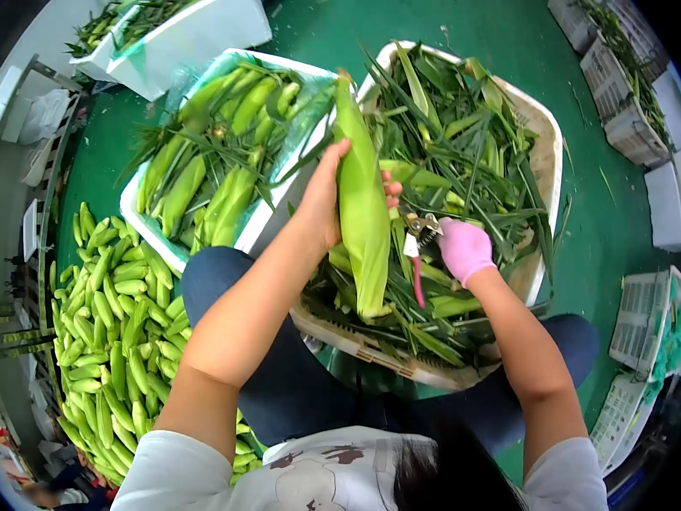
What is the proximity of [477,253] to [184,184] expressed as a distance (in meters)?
0.641

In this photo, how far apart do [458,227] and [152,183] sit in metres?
0.739

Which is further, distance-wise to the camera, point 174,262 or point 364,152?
point 174,262

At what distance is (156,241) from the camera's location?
0.537 metres

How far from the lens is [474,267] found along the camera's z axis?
36.3 cm

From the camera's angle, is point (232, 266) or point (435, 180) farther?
point (435, 180)

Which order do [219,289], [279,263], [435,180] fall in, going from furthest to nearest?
[435,180], [219,289], [279,263]

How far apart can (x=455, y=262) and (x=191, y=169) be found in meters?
0.603

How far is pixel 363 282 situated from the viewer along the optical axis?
289 millimetres

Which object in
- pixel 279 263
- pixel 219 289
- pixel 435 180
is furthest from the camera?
pixel 435 180

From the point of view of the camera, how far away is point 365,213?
0.286 metres

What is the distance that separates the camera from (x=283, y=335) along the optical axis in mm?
388

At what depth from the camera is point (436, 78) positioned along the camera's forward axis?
0.454 m

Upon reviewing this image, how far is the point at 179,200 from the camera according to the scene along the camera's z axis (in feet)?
1.808

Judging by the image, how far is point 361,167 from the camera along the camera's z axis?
289 mm

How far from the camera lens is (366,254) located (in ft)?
0.941

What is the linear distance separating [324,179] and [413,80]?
389 millimetres

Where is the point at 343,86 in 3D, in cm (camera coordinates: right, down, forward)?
(0.9, -23.5, 30.9)

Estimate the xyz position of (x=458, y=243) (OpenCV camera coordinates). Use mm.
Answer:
(189, -19, 388)

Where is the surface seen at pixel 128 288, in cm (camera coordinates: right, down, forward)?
(-79.9, 13.2, 74.5)

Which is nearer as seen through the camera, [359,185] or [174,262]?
[359,185]

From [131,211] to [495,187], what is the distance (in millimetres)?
933

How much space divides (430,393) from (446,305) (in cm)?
18.4
